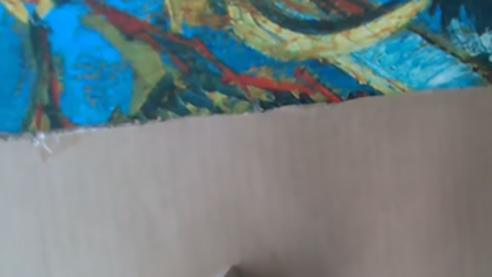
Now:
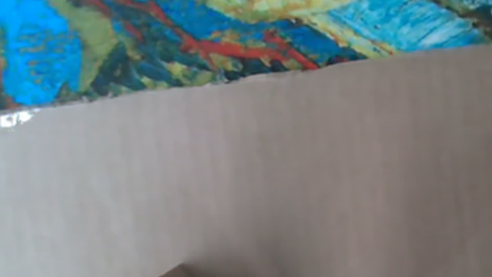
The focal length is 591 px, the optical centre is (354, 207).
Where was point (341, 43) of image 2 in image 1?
[361, 81]
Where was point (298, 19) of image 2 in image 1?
[325, 59]
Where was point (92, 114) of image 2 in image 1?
[143, 136]
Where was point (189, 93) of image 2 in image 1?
[229, 120]
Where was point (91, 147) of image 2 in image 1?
[141, 165]
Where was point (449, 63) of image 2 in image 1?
[452, 101]
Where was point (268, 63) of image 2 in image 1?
[297, 96]
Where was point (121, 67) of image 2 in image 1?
[168, 95]
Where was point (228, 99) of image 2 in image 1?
[264, 126]
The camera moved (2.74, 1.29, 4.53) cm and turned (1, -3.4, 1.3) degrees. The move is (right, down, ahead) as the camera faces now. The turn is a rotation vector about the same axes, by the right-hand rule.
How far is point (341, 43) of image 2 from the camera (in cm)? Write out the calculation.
In image 1: (361, 81)
Lens distortion: small
Corrected for the turn = (361, 81) rotated by (-1, 3.4, -1.3) degrees = (393, 91)
Disparity in x = 393 − 341 = 52 px
Pixels from centre = 393 − 354 = 39 px
Depth = (focal length × move right − pixels from centre × move ahead) ÷ disparity = (591 × 2.74 − 39 × 4.53) ÷ 52 = (1619.34 − 176.67) ÷ 52 = 1442.67 ÷ 52 = 27.7 cm
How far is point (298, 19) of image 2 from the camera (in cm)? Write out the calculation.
In image 1: (325, 59)
Lens distortion: small
Corrected for the turn = (325, 59) rotated by (-1, 3.4, -1.3) degrees = (357, 70)
Disparity in x = 357 − 298 = 59 px
Pixels from centre = 357 − 354 = 3 px
Depth = (focal length × move right − pixels from centre × move ahead) ÷ disparity = (591 × 2.74 − 3 × 4.53) ÷ 59 = (1619.34 − 13.59) ÷ 59 = 1605.75 ÷ 59 = 27.2 cm
